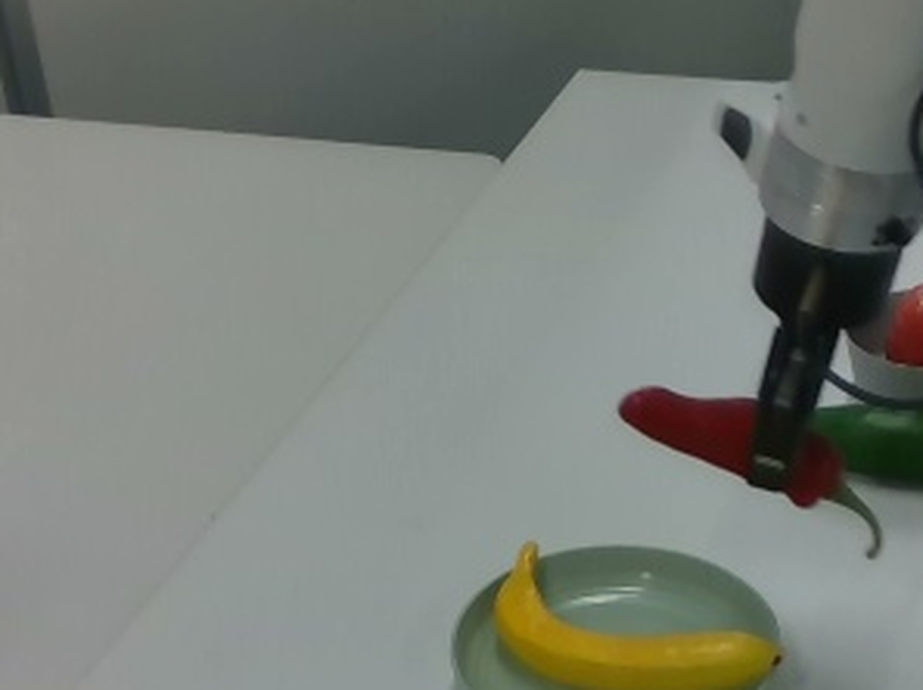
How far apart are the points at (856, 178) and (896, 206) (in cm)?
3.0
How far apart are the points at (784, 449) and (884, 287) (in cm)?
10.4
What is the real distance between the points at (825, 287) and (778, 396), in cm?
6.2
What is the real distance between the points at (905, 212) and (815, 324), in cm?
7.9
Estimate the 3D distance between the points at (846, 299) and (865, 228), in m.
0.050
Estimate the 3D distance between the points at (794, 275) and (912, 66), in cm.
13.6
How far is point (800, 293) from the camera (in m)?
0.991
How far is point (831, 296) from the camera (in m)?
0.987
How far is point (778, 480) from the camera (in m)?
1.096
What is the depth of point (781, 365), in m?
1.019
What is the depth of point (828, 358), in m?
1.033
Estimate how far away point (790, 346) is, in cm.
101.7
